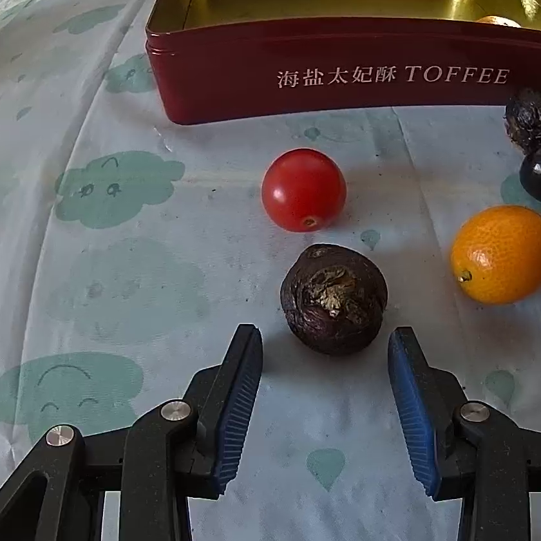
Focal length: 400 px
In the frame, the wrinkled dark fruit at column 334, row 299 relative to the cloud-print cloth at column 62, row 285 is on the right.
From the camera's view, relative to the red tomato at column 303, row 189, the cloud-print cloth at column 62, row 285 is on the left.
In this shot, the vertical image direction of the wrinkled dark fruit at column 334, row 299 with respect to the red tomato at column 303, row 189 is down.
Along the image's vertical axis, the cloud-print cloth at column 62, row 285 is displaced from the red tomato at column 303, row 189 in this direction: down.
